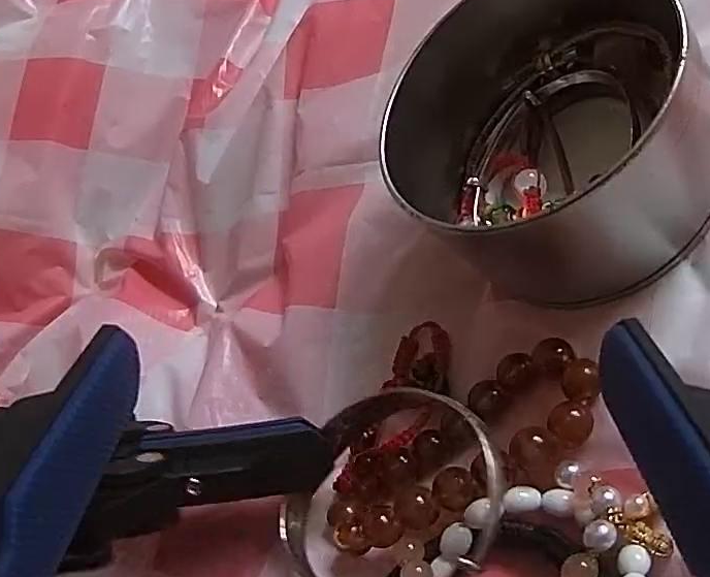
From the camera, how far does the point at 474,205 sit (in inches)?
8.01

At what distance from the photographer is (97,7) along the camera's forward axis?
358mm

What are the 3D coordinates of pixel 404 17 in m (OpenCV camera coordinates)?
(0.022, -0.122, 0.268)

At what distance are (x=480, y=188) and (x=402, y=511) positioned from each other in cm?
10.6

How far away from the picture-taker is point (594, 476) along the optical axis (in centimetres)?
14.6

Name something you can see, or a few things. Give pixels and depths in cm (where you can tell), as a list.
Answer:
- small gold charm (641, 525): 12.7 cm
- silver bangle (398, 494)
- round metal tin (625, 226): 14.4 cm

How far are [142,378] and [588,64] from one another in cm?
21.7

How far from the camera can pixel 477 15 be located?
19.6 cm

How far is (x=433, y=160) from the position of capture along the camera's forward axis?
204 mm

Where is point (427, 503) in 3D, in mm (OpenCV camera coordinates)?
(19, 57, 161)

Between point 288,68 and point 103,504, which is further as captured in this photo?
point 288,68

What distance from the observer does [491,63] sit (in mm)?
206

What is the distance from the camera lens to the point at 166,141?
361mm

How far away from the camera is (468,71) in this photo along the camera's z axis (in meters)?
0.21

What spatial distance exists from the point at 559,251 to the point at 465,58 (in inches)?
3.48

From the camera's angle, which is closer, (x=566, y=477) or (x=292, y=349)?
(x=566, y=477)

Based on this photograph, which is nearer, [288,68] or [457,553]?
[457,553]

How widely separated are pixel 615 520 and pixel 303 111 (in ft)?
0.70
